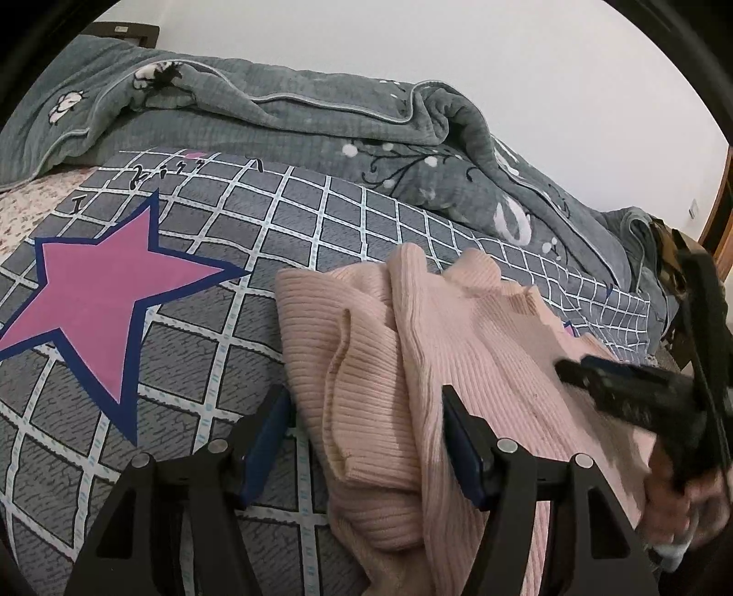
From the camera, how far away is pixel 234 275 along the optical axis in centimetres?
15.5

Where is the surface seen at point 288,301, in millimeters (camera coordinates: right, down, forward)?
(-34, -8, 128)

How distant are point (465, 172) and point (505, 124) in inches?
18.83

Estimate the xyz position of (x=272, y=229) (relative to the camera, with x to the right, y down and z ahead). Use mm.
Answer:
(-69, -69, 202)

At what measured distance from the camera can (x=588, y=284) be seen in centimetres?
39.1

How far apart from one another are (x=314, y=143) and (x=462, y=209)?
0.216 meters

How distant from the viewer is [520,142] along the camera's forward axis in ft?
1.937

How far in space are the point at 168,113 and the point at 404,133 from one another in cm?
31.3

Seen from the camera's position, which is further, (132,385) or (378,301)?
(378,301)

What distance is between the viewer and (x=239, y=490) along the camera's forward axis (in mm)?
61

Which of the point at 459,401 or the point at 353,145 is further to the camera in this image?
the point at 353,145

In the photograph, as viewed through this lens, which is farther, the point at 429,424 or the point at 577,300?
the point at 577,300

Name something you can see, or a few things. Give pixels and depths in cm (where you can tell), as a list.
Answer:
- bunched grey-green quilt [298, 119]: 27.1 cm
- grey checked sheet [183, 348]: 10.7 cm
- pink ribbed sweater [412, 366]: 10.9 cm
- pink star [101, 293]

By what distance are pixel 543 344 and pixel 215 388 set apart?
0.775 ft

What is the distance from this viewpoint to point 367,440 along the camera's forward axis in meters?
0.088

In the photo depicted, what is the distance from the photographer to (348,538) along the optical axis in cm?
7.5

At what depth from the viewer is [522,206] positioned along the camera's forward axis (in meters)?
0.375

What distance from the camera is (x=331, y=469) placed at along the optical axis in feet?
0.272
